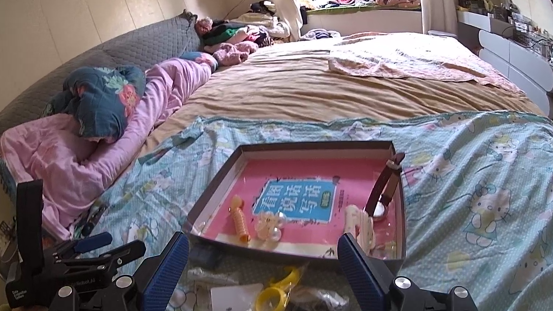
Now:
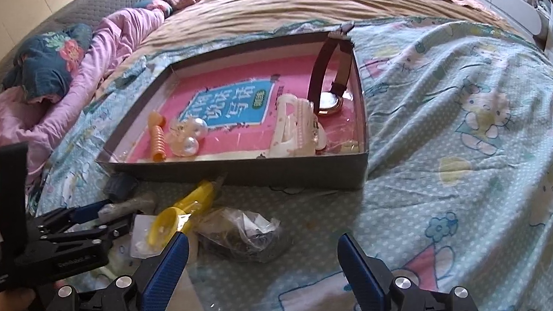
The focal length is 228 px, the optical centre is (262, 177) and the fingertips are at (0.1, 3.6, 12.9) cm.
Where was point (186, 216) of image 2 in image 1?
[287, 295]
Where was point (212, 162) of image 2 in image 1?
[297, 255]
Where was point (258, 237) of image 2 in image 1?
[339, 307]
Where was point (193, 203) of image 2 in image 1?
[289, 284]
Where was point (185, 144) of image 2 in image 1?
[271, 233]
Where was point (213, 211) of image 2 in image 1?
[300, 288]
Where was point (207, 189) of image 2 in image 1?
[297, 274]
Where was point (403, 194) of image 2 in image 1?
[421, 279]
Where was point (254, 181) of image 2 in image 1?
[325, 267]
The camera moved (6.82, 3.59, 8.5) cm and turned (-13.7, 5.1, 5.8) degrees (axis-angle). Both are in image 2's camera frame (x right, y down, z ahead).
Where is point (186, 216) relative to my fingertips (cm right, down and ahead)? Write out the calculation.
Same point in image 1: (287, 295)
Lens distortion: too large to triangulate
Depth ≈ 15.2 cm
Right of the camera ≈ -5.4 cm
Down from the camera ≈ 2.8 cm
Offset = (right, down, depth) − fingertips = (-5.4, 2.8, 15.2) − (0.1, 3.6, 12.9) = (-5.5, -0.8, 2.3) cm
Between the fingers? no
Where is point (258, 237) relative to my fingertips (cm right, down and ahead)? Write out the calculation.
Same point in image 1: (339, 307)
Lens distortion: too large to triangulate
Depth ≈ 13.0 cm
Right of the camera = (x − centre x) × depth ÷ focal length = (258 − 262) × 13.0 ÷ 228 = -0.2 cm
Down from the camera = (y − centre y) × depth ÷ focal length = (237 − 177) × 13.0 ÷ 228 = 3.4 cm
Offset = (right, down, depth) − fingertips = (-0.2, 3.4, 13.0) − (0.1, 3.6, 12.9) = (-0.3, -0.2, 0.1) cm
Between the fingers? yes
